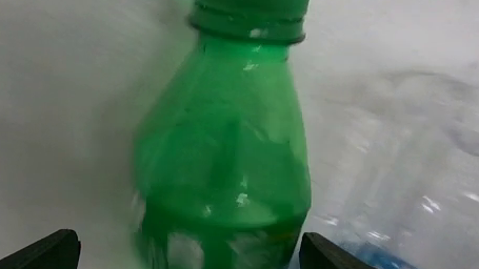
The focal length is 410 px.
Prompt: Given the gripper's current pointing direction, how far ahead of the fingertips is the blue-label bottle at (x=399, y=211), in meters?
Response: Looking down the gripper's axis, the fingertips are behind the blue-label bottle at (x=399, y=211) by 0.047 meters.

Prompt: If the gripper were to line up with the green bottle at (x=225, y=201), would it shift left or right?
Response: To center on the green bottle at (x=225, y=201), the arm must translate right.

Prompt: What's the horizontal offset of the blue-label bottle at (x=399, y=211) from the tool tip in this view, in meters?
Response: Compared with the fingertips, the blue-label bottle at (x=399, y=211) sits off to the side by 0.108 meters to the right.

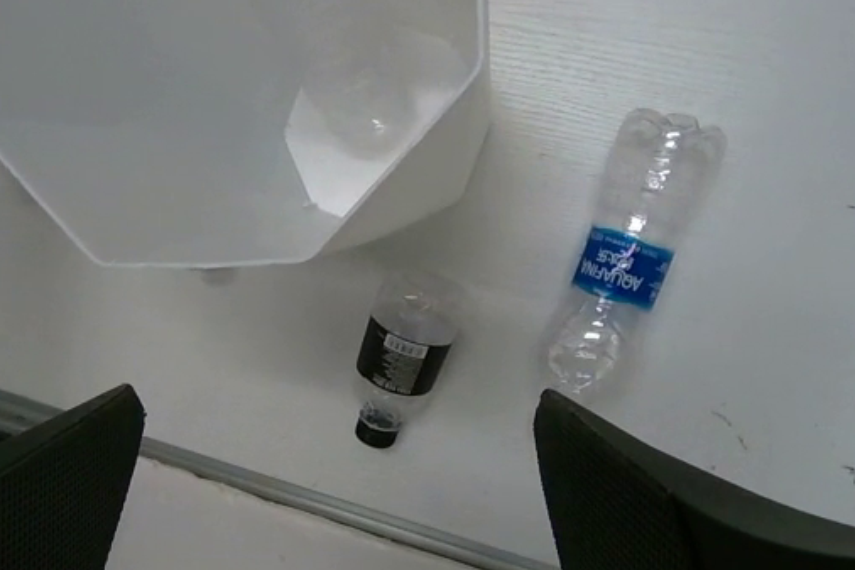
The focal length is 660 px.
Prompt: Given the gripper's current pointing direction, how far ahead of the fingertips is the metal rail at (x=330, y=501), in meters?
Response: Looking down the gripper's axis, the fingertips are behind the metal rail at (x=330, y=501) by 0.151 meters.

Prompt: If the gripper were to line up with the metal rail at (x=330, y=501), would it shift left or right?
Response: To center on the metal rail at (x=330, y=501), the arm must translate left.

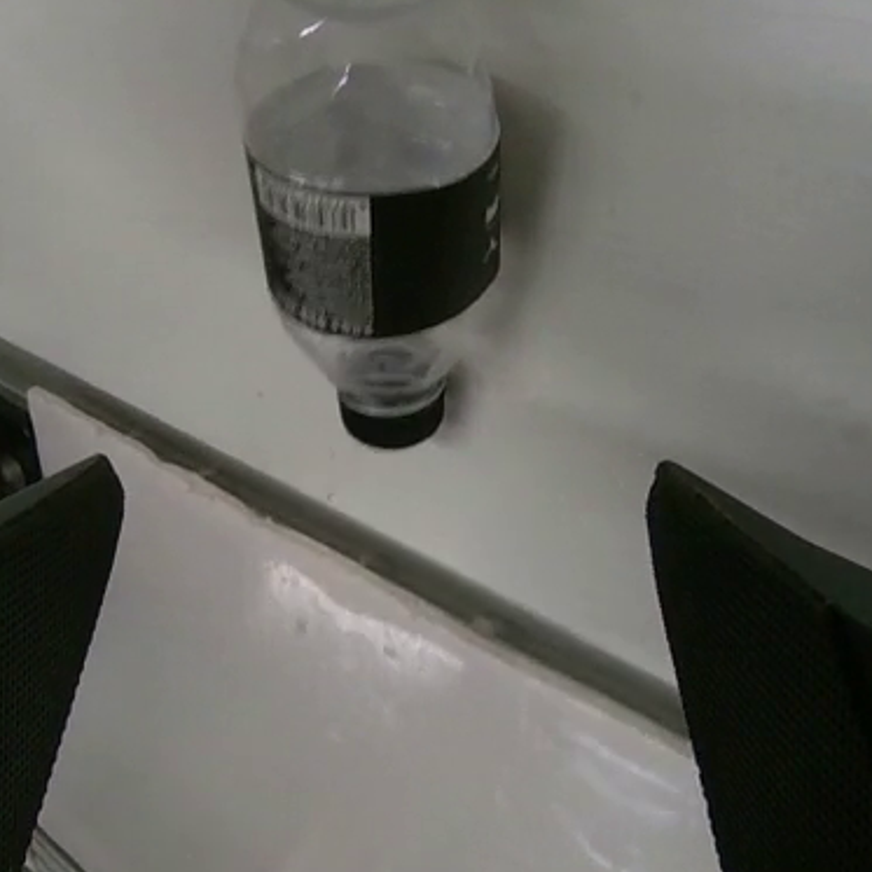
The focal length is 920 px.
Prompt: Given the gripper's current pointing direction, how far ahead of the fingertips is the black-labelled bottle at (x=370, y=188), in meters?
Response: Looking down the gripper's axis, the fingertips are behind the black-labelled bottle at (x=370, y=188) by 0.072 meters.

